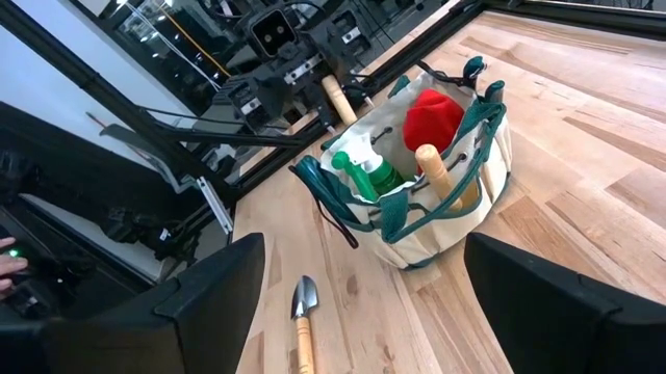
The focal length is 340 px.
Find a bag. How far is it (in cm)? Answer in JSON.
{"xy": [406, 224], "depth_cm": 30.9}
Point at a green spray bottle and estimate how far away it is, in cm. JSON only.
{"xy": [376, 177], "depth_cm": 36.8}
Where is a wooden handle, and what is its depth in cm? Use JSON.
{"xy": [306, 358], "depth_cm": 40.5}
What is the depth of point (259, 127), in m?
0.41
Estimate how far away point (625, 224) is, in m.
0.29
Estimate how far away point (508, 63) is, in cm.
54.4
